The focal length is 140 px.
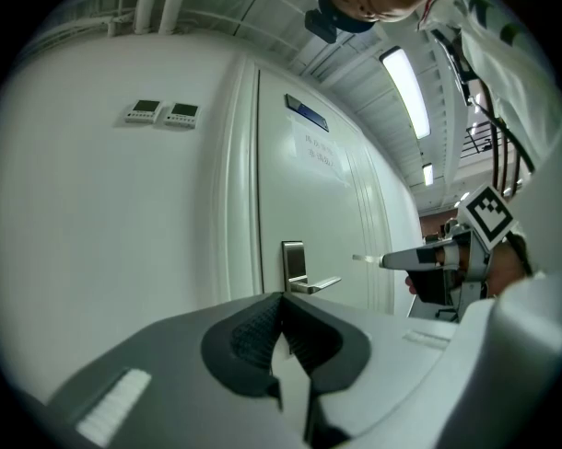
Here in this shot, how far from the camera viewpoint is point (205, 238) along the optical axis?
10.41 inches

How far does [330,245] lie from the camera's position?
470 mm

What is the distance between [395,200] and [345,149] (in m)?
1.083

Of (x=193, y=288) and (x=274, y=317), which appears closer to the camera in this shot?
(x=274, y=317)

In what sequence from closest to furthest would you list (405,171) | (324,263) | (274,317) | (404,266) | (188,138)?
1. (274,317)
2. (404,266)
3. (188,138)
4. (324,263)
5. (405,171)

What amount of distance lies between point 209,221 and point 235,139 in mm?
227

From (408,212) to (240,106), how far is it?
2.611m

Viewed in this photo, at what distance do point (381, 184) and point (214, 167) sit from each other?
129.6 cm

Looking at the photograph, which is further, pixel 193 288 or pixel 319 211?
pixel 319 211

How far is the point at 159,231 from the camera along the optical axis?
0.217 meters

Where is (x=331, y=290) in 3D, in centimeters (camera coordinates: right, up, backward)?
(17.2, -22.7, -43.4)

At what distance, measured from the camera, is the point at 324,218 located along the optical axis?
477 mm

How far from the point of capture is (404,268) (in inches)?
5.67

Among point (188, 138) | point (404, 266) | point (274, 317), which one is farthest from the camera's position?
point (188, 138)

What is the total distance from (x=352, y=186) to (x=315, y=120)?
0.387 m

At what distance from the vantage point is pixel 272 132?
0.419 metres

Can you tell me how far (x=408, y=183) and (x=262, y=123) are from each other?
3925mm

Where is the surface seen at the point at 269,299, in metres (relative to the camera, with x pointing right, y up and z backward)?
(-0.009, -0.056, -0.095)

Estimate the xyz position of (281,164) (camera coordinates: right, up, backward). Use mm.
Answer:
(1, 188, -412)

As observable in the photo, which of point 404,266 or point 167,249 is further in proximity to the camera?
point 167,249

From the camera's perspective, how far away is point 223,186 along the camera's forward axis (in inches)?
10.93

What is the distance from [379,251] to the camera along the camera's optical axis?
0.717 metres

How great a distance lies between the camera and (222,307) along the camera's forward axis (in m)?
0.077
